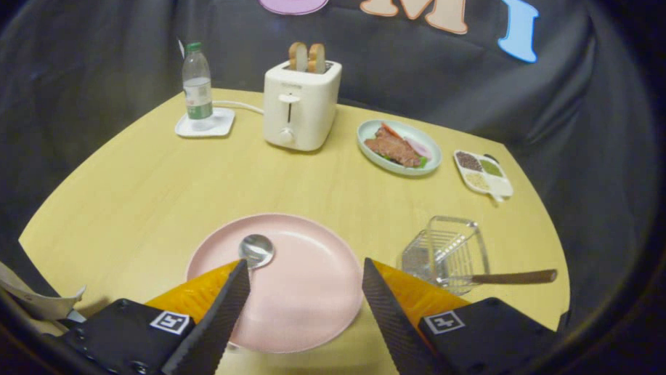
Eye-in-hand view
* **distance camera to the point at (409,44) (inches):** 22.9
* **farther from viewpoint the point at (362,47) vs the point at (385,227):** point at (362,47)
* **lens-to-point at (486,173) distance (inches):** 20.2
